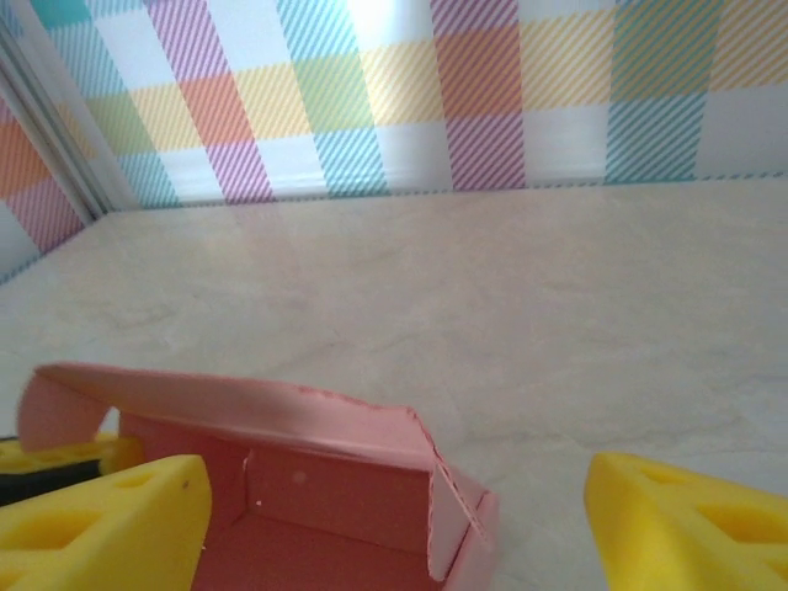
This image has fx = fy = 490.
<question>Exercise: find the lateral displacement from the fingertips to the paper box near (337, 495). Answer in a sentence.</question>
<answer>The lateral shift required before the jaws line up with the paper box is 3.0 centimeters left.</answer>
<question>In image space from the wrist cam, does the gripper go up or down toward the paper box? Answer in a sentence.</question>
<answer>In the wrist camera image, pointing straight at the paper box requires the gripper to move down.</answer>
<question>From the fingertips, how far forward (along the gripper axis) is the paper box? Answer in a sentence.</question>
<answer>The fingertips would come level with the paper box after a forward move of 12.1 centimeters.</answer>
